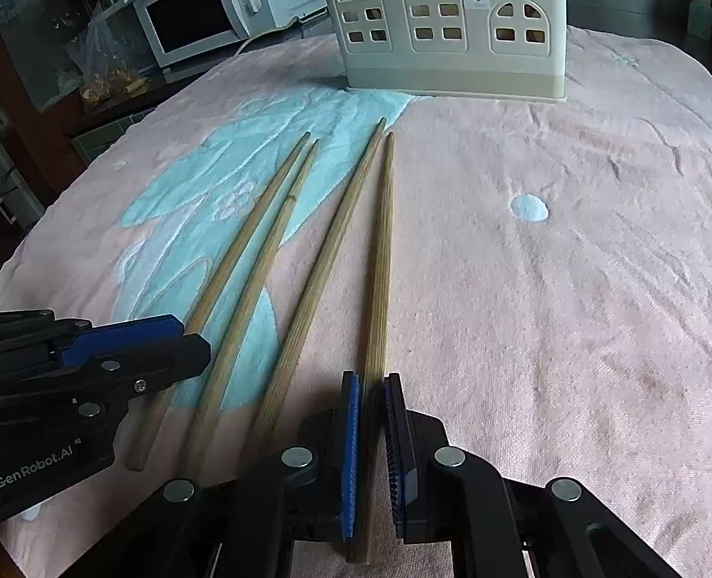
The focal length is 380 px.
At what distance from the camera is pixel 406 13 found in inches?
9.07

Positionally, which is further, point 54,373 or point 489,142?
point 489,142

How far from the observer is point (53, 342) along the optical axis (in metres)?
0.12

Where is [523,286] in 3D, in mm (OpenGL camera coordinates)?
(67, 1, -143)

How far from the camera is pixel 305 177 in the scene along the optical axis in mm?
229

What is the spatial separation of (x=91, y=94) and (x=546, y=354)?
1.35 m

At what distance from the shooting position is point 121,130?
85.8cm

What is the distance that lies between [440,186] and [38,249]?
1.241 ft

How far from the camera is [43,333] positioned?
11.7 centimetres

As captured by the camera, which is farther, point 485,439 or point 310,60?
point 310,60

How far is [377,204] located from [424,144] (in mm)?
64

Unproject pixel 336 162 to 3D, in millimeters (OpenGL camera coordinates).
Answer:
(-13, 81, -234)

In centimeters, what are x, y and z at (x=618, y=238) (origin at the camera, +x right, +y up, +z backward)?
(12.1, 2.3, -14.6)

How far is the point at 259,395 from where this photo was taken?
0.458 feet

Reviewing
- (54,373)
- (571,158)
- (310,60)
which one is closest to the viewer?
(54,373)

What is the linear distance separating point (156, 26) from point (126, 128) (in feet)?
1.00

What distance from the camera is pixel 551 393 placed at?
0.11 metres

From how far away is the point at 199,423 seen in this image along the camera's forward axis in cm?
13.3

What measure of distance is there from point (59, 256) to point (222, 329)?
0.23 metres

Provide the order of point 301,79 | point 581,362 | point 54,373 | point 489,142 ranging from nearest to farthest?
point 54,373 → point 581,362 → point 489,142 → point 301,79

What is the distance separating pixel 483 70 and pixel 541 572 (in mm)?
297

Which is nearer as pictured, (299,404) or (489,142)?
(299,404)

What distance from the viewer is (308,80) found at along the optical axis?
0.36 m
